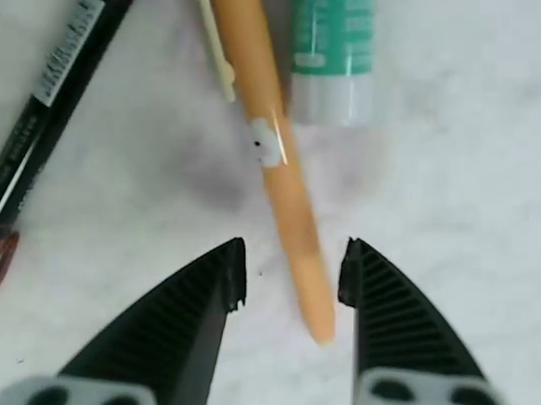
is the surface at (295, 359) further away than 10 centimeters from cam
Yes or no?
yes
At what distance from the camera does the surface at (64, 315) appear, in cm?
15 centimeters or so.
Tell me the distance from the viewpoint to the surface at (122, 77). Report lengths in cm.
Somewhere near 12 centimeters.
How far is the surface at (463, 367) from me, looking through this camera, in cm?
9 centimeters from the camera.
